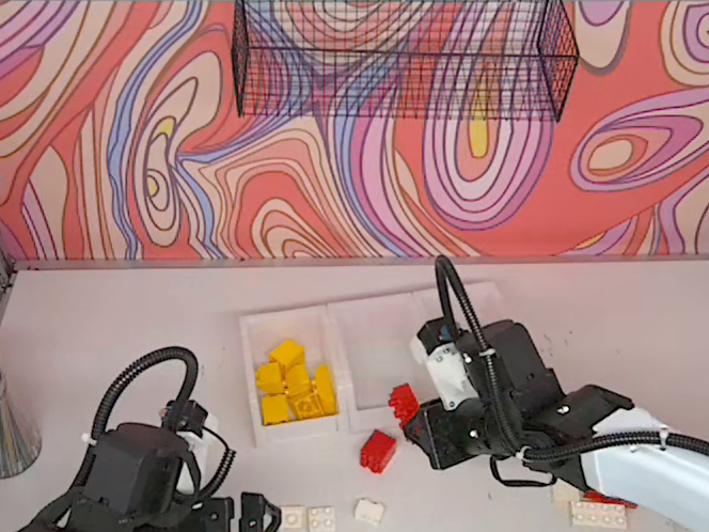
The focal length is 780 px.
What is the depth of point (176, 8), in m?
0.98
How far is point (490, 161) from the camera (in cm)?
116.1
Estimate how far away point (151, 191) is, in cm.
119.3
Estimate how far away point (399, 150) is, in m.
1.15
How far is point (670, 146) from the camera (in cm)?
114.2
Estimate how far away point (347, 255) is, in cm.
129.4
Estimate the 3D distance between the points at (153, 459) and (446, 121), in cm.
73.1
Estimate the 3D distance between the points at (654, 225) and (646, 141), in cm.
17.2
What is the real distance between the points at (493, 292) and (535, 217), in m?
0.20
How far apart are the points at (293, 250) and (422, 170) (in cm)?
24.9
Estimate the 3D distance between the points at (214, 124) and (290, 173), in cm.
13.6
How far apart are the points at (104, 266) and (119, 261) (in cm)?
2.6
